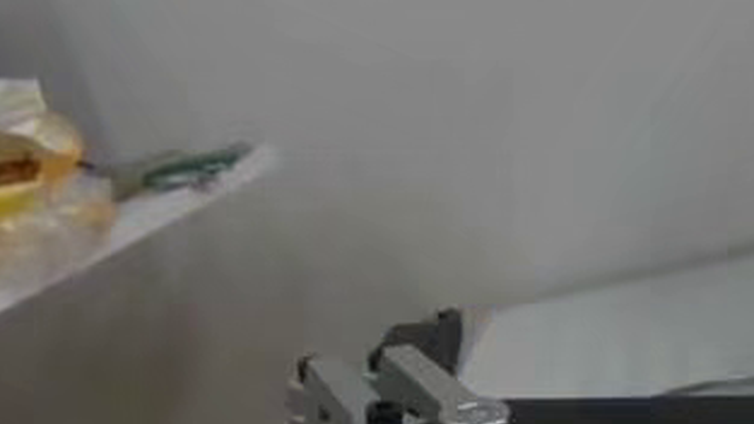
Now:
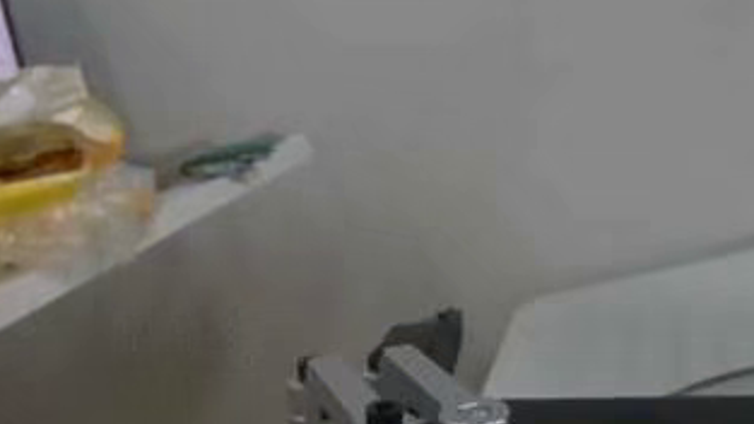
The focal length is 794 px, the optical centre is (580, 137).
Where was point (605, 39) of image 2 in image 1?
[575, 53]
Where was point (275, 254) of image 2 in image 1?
[247, 262]
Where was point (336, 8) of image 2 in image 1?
[308, 19]
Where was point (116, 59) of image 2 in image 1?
[90, 66]
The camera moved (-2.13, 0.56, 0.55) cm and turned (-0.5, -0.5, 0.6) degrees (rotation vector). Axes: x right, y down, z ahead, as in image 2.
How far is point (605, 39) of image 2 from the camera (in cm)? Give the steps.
In image 1: (575, 53)
Lens distortion: small
With the camera's turn undone = (575, 53) rotated by (0.5, 0.5, -0.6) degrees = (581, 46)
Parallax in x = 581 − 605 = -24 px
Pixels from centre = 581 − 580 = 1 px
Depth = (focal length × move right − pixels from centre × move ahead) / parallax = (794 × (-2.13) − 1 × 0.55) / (-24) = (-1691.22 − 0.55) / (-24) = -1691.77 / (-24) = 70.5 cm
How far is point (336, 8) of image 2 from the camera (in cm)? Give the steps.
In image 1: (308, 19)
Lens distortion: small
With the camera's turn undone = (308, 19) rotated by (0.5, 0.5, -0.6) degrees = (314, 15)
Parallax in x = 314 − 336 = -22 px
Pixels from centre = 314 − 580 = -266 px
Depth = (focal length × move right − pixels from centre × move ahead) / parallax = (794 × (-2.13) − (-266) × 0.55) / (-22) = (-1691.22 − (-146.3)) / (-22) = -1544.92 / (-22) = 70.2 cm
